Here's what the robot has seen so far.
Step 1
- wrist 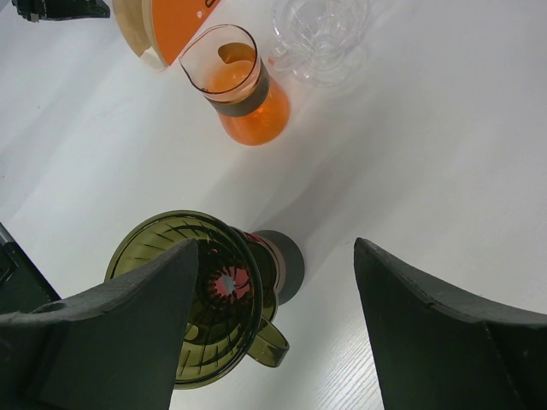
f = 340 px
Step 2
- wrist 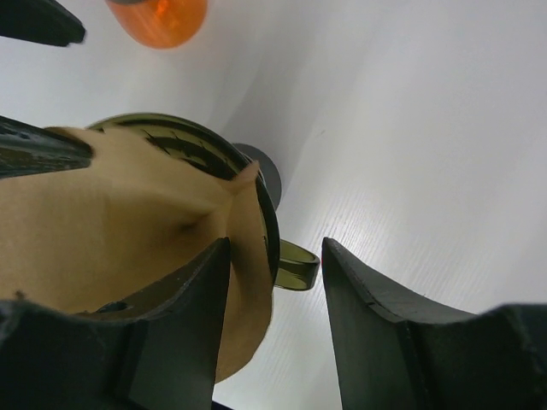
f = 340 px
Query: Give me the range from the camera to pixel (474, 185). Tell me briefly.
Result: Approximately 12.9 inches.
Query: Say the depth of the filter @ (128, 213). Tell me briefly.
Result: It's roughly 5.7 inches from the lens.
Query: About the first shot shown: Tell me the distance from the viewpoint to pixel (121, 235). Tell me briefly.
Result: Somewhere near 17.7 inches.
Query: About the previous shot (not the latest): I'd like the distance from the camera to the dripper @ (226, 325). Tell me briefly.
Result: Depth: 9.0 inches.
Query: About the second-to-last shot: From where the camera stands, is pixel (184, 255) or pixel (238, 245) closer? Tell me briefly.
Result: Pixel (184, 255) sits closer.
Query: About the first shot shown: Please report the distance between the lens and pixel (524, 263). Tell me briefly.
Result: Somewhere near 13.6 inches.
